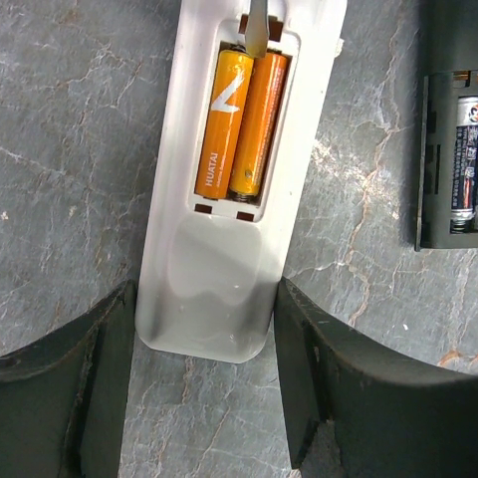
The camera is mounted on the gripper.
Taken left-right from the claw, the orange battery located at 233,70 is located 0.9 cm right.
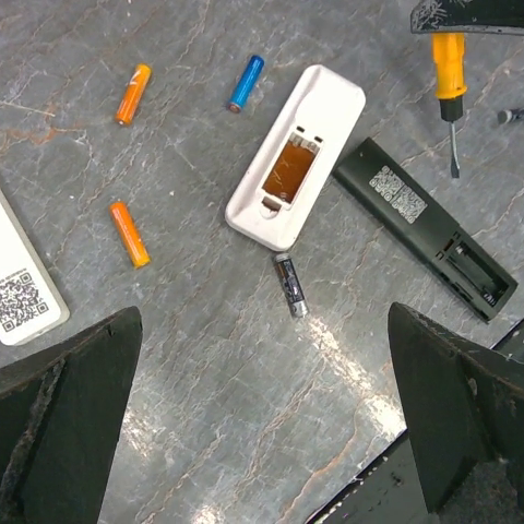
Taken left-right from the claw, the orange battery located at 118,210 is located 9.1 cm left.
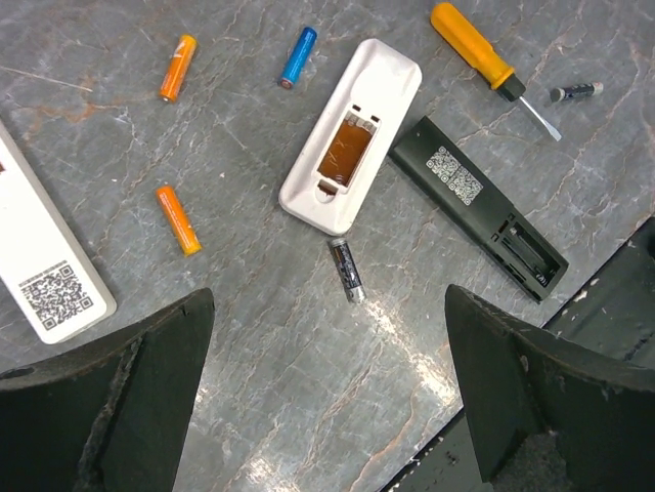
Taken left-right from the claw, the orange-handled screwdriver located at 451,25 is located 8.7 cm right.
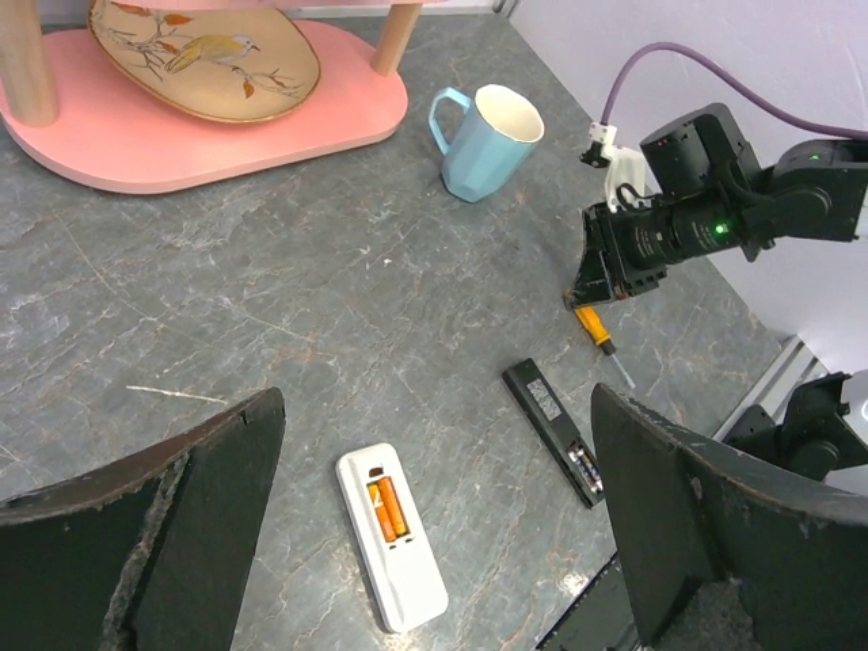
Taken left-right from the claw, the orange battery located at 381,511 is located 4.2 cm left.
